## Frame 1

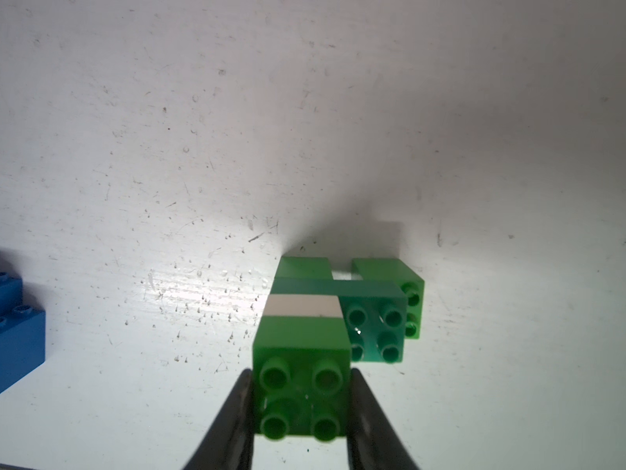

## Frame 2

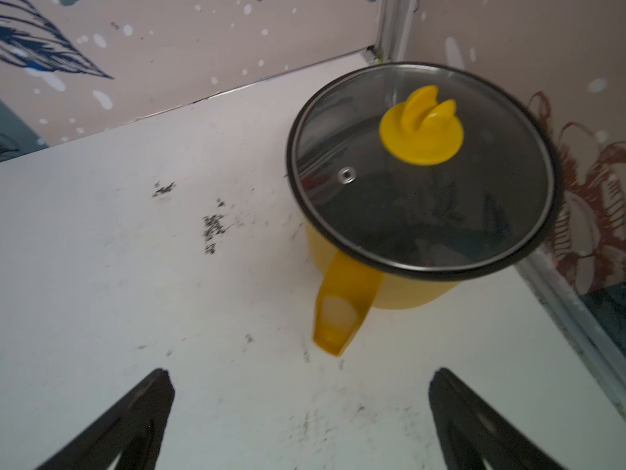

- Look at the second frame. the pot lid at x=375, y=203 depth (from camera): 15.9 cm.
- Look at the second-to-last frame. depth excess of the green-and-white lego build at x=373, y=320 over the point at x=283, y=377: 4.1 cm.
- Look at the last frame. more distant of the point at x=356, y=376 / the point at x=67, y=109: The point at x=67, y=109.
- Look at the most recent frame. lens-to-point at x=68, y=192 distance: 33.0 cm.
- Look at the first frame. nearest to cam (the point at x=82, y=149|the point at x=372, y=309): The point at x=372, y=309.
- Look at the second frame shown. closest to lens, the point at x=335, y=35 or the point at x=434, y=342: The point at x=434, y=342.
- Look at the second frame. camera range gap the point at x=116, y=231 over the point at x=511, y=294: 4.3 cm.
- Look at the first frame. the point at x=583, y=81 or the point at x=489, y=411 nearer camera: The point at x=583, y=81.
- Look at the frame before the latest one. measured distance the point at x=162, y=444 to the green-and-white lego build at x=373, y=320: 19.7 cm.
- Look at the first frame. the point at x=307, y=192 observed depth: 16.8 cm.
